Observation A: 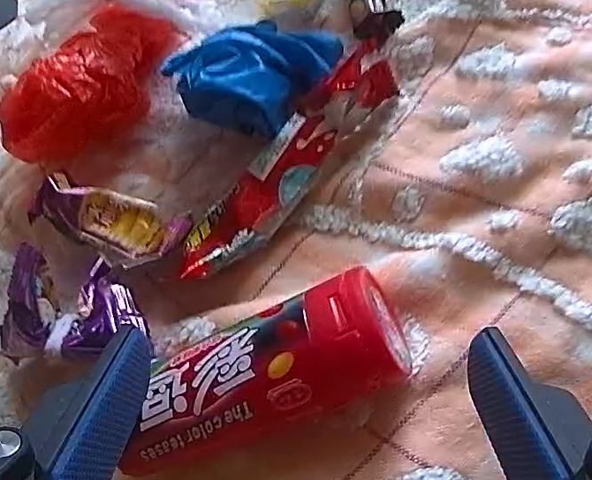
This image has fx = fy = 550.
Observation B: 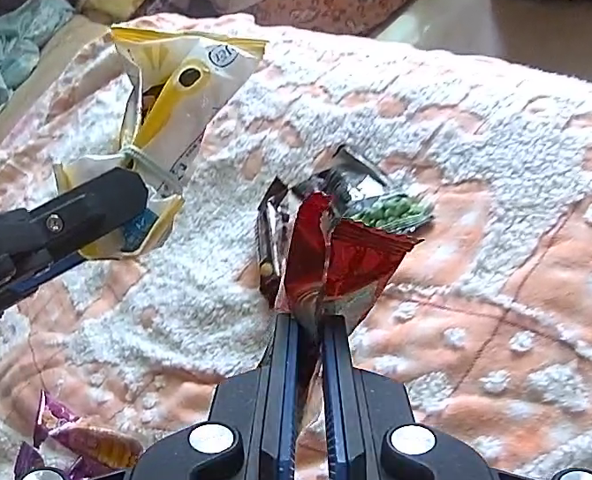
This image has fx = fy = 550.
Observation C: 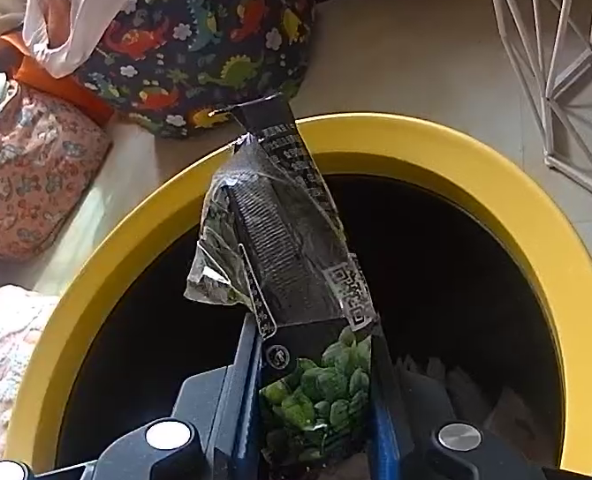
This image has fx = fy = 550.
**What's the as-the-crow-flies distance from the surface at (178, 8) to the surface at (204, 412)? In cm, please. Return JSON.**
{"estimate_cm": 103.4}

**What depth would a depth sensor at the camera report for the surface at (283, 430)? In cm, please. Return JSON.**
{"estimate_cm": 9.3}

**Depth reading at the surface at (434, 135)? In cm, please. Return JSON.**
{"estimate_cm": 20.5}

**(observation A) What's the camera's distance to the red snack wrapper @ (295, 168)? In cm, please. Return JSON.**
{"estimate_cm": 18.6}

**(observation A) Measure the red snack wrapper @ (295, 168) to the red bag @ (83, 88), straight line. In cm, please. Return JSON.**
{"estimate_cm": 11.0}

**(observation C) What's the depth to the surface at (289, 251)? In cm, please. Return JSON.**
{"estimate_cm": 10.1}

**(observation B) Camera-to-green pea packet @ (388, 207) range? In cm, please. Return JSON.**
{"estimate_cm": 26.3}

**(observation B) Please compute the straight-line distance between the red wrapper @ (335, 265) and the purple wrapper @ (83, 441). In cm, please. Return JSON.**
{"estimate_cm": 21.9}

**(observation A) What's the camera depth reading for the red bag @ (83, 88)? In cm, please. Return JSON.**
{"estimate_cm": 22.2}

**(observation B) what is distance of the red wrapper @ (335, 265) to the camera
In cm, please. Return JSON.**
{"estimate_cm": 12.0}

